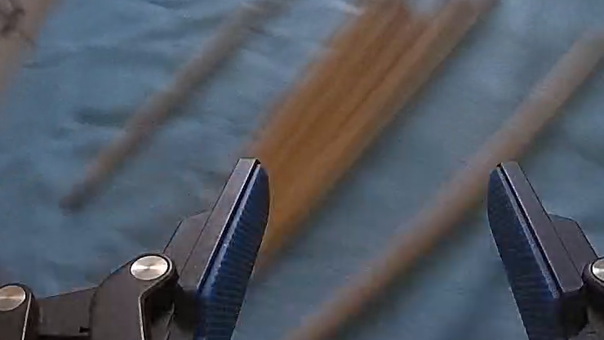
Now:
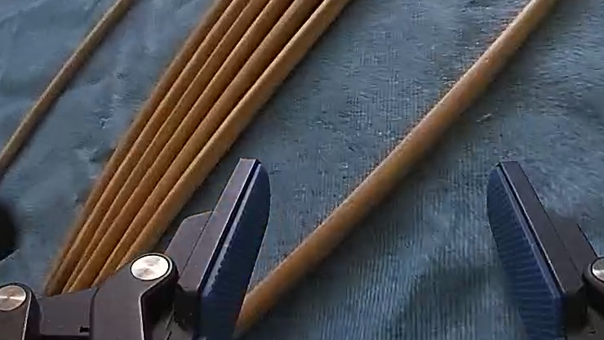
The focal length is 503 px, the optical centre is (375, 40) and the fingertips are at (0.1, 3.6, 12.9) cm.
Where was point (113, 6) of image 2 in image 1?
[198, 55]
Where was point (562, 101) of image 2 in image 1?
[575, 151]
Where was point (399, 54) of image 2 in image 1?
[465, 119]
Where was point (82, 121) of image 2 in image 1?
[185, 152]
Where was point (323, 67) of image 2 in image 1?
[404, 130]
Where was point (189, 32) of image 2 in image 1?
[294, 89]
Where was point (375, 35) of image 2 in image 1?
[442, 108]
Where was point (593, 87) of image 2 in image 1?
[597, 141]
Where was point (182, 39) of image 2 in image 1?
[287, 95]
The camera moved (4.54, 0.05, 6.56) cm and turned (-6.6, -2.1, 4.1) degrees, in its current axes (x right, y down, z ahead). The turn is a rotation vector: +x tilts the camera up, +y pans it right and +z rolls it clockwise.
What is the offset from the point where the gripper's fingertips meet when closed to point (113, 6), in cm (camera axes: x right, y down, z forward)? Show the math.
In image 1: (198, 55)
Lens distortion: too large to triangulate
Depth ~ 25.5 cm
Right of the camera ~ -14.8 cm
Down from the camera ~ -1.9 cm
Offset = (right, down, depth) - fingertips = (-14.8, -1.9, 25.5) - (0.1, 3.6, 12.9) = (-14.9, -5.5, 12.6) cm
Would the fingertips close on that exact spot? no
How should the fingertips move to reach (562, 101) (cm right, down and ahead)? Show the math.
In image 1: (575, 151)
Lens distortion: too large to triangulate
Depth ~ 13.3 cm
Right of the camera ~ 5.2 cm
Down from the camera ~ 1.7 cm
Offset = (right, down, depth) - fingertips = (5.2, 1.7, 13.3) - (0.1, 3.6, 12.9) = (5.1, -1.9, 0.4) cm
Would the fingertips close on that exact spot? no
